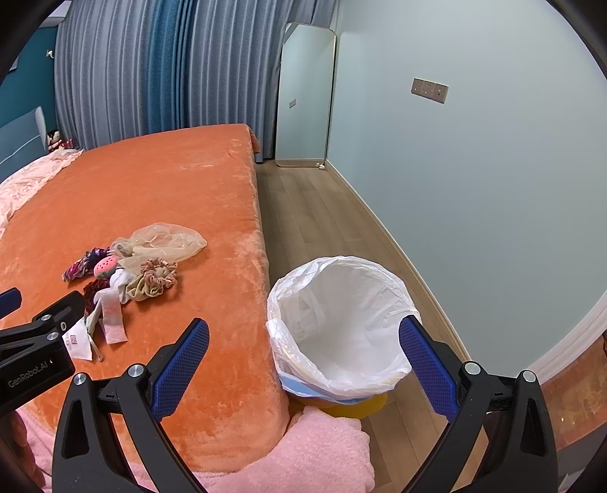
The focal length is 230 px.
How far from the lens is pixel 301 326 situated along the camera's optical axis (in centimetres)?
48.6

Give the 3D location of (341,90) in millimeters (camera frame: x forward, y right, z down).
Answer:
(1641, 311, -1404)

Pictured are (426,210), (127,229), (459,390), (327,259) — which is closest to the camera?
(459,390)

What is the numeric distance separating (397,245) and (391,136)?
0.63 m

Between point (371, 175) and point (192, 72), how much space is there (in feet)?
5.48

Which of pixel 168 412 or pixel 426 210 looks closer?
pixel 168 412

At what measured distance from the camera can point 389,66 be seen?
3.305ft

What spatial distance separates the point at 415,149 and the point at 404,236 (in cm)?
47.0

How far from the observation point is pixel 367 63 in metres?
1.20

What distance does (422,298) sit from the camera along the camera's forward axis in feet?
3.39

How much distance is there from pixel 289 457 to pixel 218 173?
0.81m

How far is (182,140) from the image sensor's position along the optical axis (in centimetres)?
106.6

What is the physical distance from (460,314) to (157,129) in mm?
2510

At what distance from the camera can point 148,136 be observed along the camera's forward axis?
1199mm

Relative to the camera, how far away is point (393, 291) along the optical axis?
0.41 metres

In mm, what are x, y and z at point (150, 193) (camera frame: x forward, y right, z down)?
(625, -498, -198)

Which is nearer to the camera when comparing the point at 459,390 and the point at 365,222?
the point at 459,390

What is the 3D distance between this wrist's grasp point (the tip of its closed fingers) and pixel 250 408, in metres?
0.22

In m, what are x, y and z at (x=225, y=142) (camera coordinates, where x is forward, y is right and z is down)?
(1.040, -0.397, -0.564)

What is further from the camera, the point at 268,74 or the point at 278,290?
the point at 268,74

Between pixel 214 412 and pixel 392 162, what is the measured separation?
1.36 metres

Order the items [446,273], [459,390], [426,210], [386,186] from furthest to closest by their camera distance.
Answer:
[386,186], [426,210], [446,273], [459,390]

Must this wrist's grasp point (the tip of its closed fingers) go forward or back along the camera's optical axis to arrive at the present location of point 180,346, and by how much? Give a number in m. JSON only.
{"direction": "back", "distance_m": 0.046}

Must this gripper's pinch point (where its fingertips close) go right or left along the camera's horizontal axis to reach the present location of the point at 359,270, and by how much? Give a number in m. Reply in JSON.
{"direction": "right", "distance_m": 0.102}

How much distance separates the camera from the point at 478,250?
737mm

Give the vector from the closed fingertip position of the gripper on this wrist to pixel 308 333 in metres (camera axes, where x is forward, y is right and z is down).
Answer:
(0.374, 0.007, 0.138)

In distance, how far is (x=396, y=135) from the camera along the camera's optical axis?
1129mm
